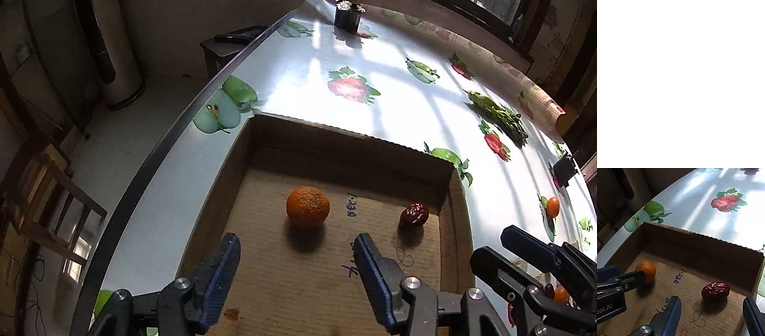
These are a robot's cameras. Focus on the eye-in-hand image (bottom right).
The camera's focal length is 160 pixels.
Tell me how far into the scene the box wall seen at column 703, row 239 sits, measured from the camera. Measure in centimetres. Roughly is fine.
Estimated at 19 centimetres.

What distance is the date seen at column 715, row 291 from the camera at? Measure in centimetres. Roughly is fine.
About 16 centimetres from the camera.

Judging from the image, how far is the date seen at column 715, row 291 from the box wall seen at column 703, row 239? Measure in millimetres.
Estimated: 68 millimetres.

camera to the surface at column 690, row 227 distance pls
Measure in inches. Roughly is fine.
That's 11 inches.

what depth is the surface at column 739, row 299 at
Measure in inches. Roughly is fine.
Looks like 6 inches.

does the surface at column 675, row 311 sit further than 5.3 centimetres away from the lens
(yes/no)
yes

